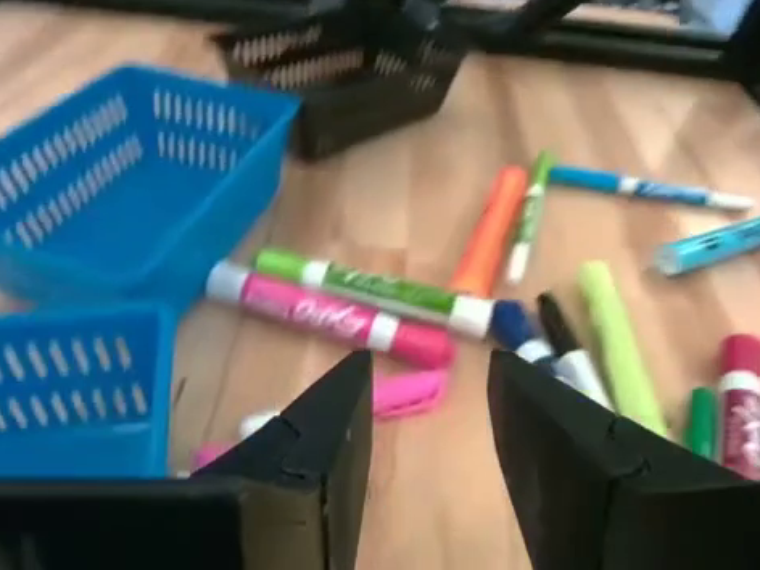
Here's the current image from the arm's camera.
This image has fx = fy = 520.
from the camera's view, the pink cap seen at <743, 346> is, relative to the white-and-blue marker seen at <596, 181>, on the right.
Horizontal direction the pink-and-white marker seen at <303, 306> must be moved in the image to align with the gripper: right.
Vertical direction of the white-and-blue marker seen at <596, 181> from the pink-and-white marker seen at <303, 306> in the frame: up
the on-screen vertical direction for getting the white-and-blue marker seen at <596, 181> to the pink cap seen at <743, 346> is down
